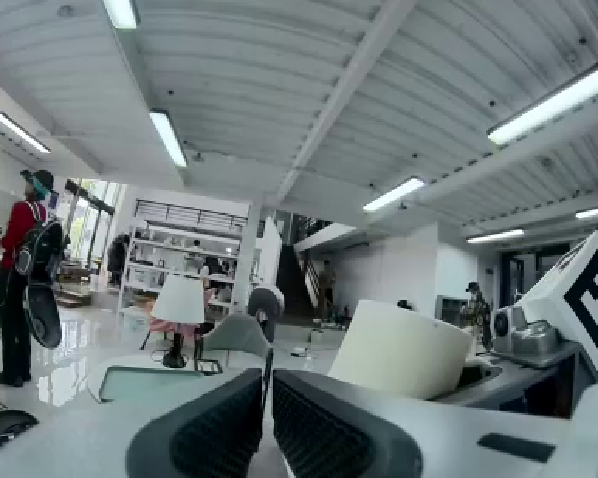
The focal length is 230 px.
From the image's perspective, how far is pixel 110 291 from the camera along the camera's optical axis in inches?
140.81

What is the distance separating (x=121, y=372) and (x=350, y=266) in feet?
19.674

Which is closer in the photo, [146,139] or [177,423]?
[177,423]

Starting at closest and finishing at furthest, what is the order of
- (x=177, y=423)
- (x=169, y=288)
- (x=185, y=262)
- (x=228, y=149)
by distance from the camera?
(x=177, y=423)
(x=169, y=288)
(x=228, y=149)
(x=185, y=262)

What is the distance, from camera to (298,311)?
587.1cm

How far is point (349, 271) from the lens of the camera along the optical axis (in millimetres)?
6178

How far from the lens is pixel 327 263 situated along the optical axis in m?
5.814

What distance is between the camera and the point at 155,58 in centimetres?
163.1

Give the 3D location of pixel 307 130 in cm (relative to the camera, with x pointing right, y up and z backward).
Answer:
(11.9, 129.7, -270.2)

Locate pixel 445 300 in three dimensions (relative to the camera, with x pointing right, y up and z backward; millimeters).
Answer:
(3006, -1208, -4361)

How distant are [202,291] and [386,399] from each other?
907 mm

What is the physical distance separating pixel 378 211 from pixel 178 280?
4460mm

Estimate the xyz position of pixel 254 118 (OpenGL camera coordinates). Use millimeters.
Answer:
(-487, 1421, -2560)

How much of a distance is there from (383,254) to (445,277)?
1542 millimetres

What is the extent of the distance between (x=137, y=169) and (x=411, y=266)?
598.6 cm

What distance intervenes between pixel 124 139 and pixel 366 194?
4086 mm

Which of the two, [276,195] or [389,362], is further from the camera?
[276,195]

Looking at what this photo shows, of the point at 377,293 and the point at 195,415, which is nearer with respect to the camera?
the point at 195,415

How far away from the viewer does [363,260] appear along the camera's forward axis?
6.035 metres

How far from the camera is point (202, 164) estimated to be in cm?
367.7

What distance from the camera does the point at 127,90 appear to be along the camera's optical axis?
195.6 centimetres

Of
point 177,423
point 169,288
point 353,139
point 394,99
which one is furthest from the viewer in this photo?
point 353,139

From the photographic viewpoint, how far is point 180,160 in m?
2.880
